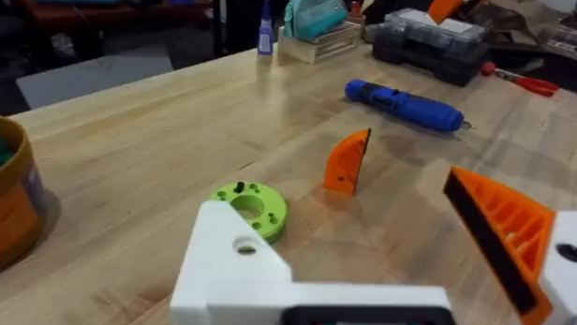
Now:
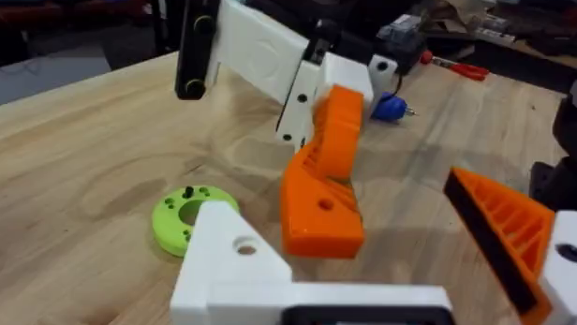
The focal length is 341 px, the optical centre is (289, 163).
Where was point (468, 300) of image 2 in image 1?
out of view
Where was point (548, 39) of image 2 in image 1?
out of view
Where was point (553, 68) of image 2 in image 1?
out of view
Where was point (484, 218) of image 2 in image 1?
on the gripper
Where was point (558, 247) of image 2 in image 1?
on the gripper
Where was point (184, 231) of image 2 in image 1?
hidden
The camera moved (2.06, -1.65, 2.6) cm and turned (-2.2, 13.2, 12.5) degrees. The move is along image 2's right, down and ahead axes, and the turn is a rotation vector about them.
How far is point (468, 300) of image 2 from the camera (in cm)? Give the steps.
Same point in image 1: out of view, so can't triangulate
Depth by eye ≈ 33.3 cm
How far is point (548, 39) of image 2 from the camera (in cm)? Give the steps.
Same point in image 1: out of view, so can't triangulate
Depth by eye ≈ 99.1 cm
